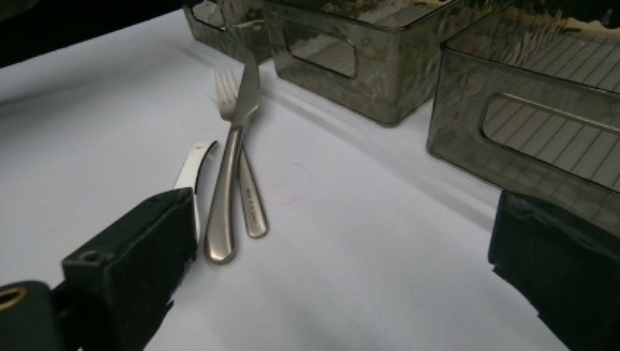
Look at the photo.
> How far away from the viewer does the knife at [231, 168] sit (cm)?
Estimated at 22.3 cm.
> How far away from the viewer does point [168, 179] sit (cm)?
Estimated at 23.8 cm.
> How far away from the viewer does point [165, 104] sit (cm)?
Estimated at 31.9 cm.
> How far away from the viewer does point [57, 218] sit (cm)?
Estimated at 22.4 cm.
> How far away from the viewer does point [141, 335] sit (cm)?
Estimated at 6.6 cm.
